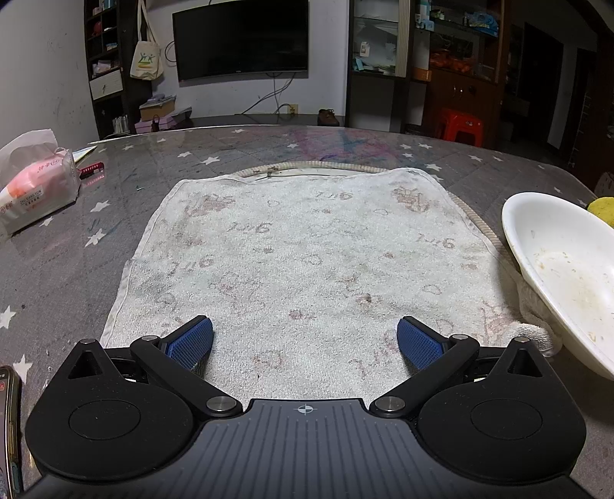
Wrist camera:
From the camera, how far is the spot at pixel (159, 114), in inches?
72.4 in
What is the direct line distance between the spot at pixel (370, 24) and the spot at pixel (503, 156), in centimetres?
163.5 cm
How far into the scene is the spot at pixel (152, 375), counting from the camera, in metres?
0.073 m
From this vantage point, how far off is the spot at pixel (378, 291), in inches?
7.1 in
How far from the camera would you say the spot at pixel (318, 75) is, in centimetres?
188.9 cm
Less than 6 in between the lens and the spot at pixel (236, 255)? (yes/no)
no
